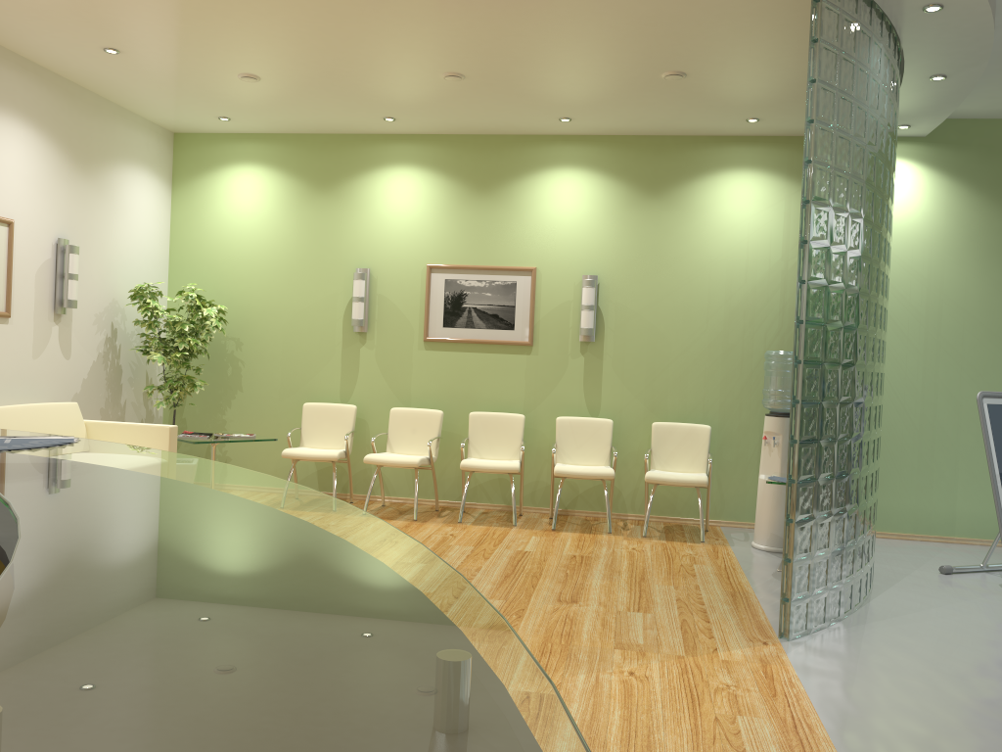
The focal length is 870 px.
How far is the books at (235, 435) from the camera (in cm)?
714.0
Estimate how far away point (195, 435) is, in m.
6.992
